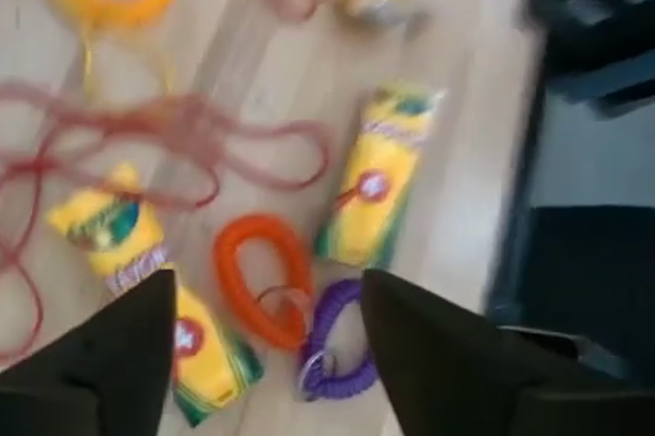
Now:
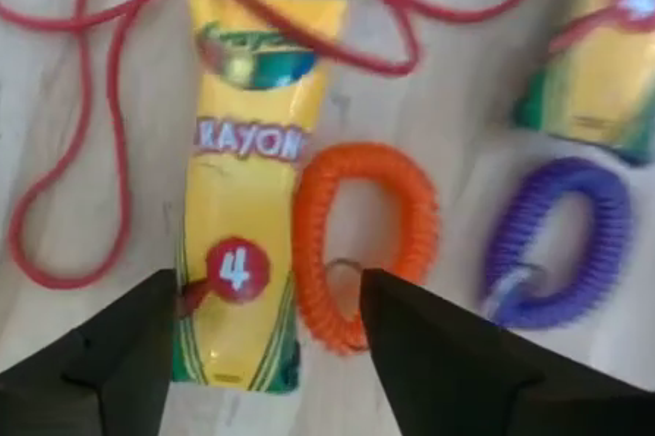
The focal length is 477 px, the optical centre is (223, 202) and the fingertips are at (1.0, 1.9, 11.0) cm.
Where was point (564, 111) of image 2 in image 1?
[338, 246]
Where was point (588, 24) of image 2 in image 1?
[348, 196]
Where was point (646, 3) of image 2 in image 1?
[375, 188]
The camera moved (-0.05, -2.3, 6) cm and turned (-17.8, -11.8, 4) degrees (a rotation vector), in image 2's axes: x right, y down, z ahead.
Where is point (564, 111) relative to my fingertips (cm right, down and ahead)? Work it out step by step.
Match in image 1: (338, 246)
Lens distortion: small
Corrected for the turn = (338, 246) rotated by (17.8, 11.8, -4) degrees = (452, 80)
Shift in x = 452 - 564 = -112 px
Pixels from centre = 452 - 223 = 229 px
Depth = (focal length × move right - pixels from centre × move ahead) / shift = (477 × (-0.05) - 229 × 6) / (-112) = (-23.85 - 1374) / (-112) = -1397.85 / (-112) = 12.5 cm
Right of the camera = (x - centre x) × depth / focal length = (564 - 223) × 12.5 / 477 = 8.9 cm
Down from the camera = (y - centre y) × depth / focal length = (111 - 202) × 12.5 / 477 = -2.4 cm
Offset = (right, down, depth) - fingertips = (8.9, -2.4, 12.5) - (1.0, 1.9, 11.0) = (7.9, -4.3, 1.5) cm
Between the fingers? no
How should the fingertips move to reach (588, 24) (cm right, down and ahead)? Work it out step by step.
Match in image 1: (348, 196)
Lens distortion: small
Corrected for the turn = (348, 196) rotated by (17.8, 11.8, -4) degrees = (466, 20)
Shift in x = 466 - 588 = -122 px
Pixels from centre = 466 - 223 = 243 px
Depth = (focal length × move right - pixels from centre × move ahead) / shift = (477 × (-0.05) - 243 × 6) / (-122) = (-23.85 - 1458) / (-122) = -1481.85 / (-122) = 12.1 cm
Right of the camera ≈ 9.4 cm
Down from the camera ≈ -4.6 cm
Offset = (right, down, depth) - fingertips = (9.4, -4.6, 12.1) - (1.0, 1.9, 11.0) = (8.4, -6.5, 1.1) cm
Between the fingers? no
